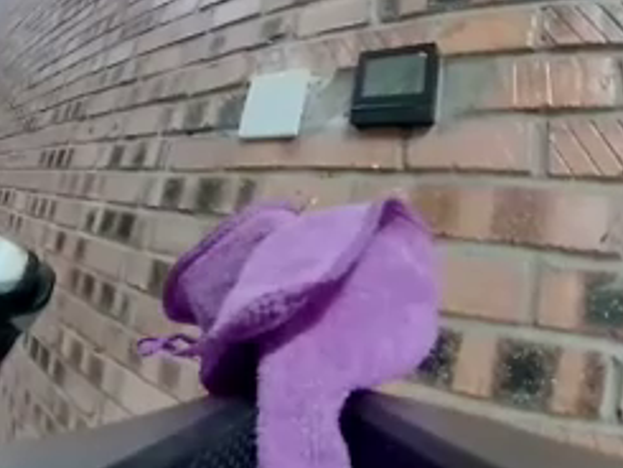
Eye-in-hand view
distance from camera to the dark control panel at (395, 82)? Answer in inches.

Roughly 14.7 inches.

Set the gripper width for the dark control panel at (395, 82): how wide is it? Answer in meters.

Somewhere near 0.085 meters.

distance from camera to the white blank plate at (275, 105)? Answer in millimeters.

Looks like 468 millimeters.

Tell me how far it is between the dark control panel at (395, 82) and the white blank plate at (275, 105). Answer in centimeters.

approx 15.8 centimeters

